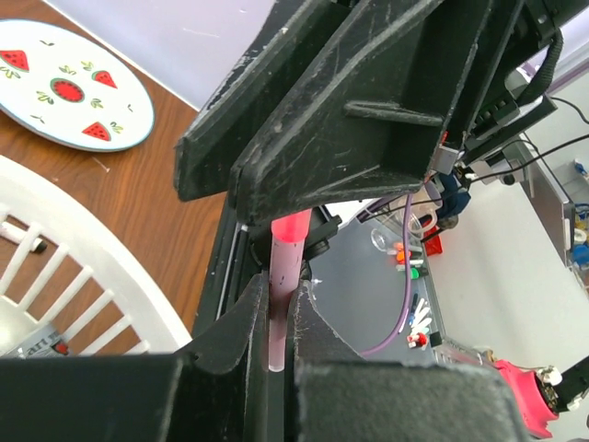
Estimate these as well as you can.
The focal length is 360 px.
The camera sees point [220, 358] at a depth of 68 mm.
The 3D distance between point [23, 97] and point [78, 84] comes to 80 mm.
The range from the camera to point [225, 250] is 526 mm.
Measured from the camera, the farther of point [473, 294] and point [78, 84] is point [473, 294].
